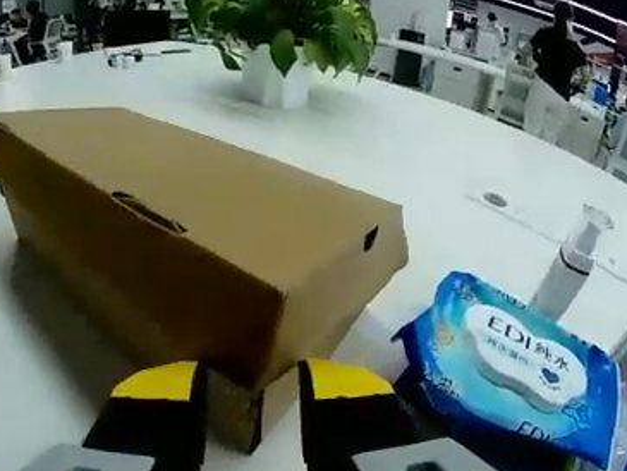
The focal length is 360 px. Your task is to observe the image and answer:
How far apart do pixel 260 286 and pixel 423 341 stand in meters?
0.14

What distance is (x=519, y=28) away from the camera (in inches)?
193.46

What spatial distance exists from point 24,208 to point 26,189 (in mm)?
23

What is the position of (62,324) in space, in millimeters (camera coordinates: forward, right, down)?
(208, -175, 68)

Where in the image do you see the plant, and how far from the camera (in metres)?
(284, 21), 0.542 metres

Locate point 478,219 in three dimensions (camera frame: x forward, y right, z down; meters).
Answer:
(0.423, 0.208, -0.016)

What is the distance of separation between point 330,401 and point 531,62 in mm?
2928

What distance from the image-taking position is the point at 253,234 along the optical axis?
0.396ft

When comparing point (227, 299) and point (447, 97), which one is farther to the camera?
point (447, 97)

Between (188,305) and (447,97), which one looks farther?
(447,97)

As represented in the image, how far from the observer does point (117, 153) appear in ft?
0.56

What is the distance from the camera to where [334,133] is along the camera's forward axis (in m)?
0.59

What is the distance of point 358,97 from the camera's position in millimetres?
844

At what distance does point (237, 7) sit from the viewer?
1.718ft

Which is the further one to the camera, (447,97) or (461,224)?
(447,97)

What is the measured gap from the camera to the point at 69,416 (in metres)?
0.16

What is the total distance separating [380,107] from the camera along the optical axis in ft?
2.58

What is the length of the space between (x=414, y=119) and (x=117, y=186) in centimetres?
72.5
